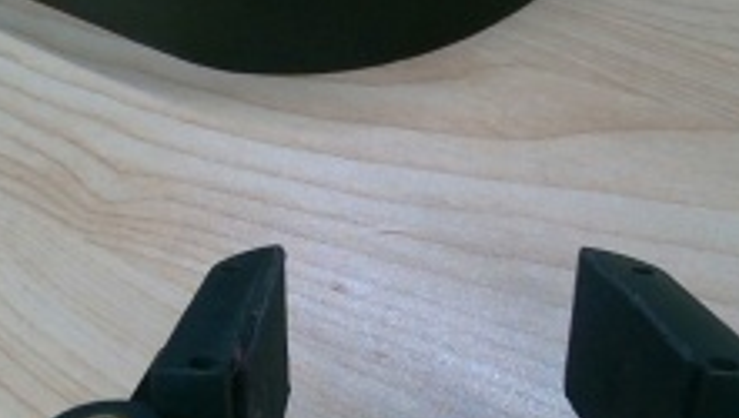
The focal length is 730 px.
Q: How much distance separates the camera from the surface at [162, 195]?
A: That's 164mm.
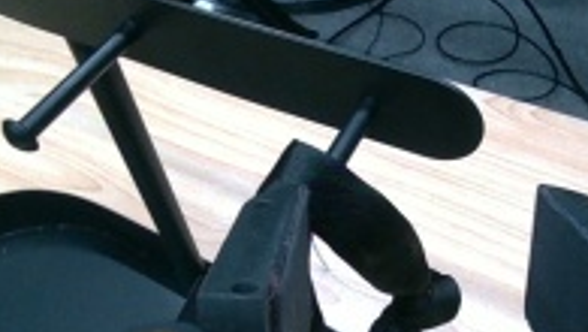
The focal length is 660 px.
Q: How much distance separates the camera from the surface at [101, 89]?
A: That's 212mm.
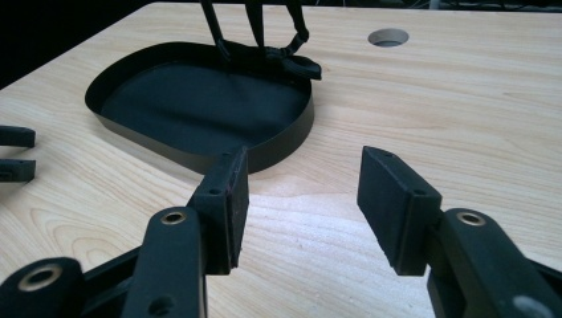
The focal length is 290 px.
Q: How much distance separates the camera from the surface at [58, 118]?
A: That's 376mm.
